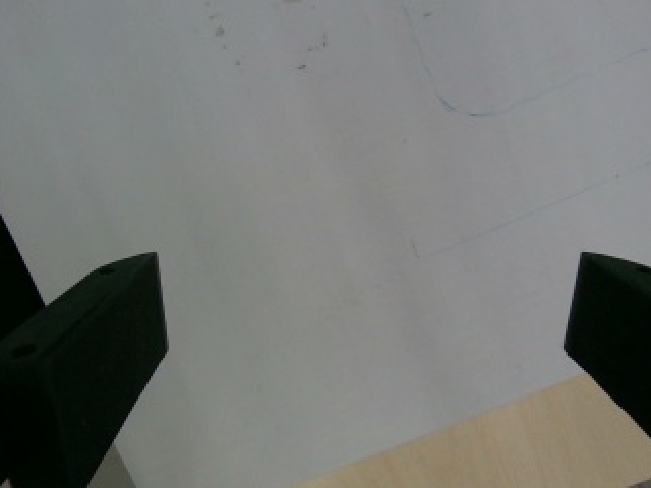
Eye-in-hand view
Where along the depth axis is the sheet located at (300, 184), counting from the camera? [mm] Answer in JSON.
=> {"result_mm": 344}
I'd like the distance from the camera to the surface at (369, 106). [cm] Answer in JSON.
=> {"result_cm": 34}
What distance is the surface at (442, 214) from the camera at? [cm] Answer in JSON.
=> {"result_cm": 35}
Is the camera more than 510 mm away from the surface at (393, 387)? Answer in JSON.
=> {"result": false}
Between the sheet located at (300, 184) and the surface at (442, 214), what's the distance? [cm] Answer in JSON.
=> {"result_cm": 11}
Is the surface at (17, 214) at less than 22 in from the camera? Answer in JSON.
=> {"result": true}
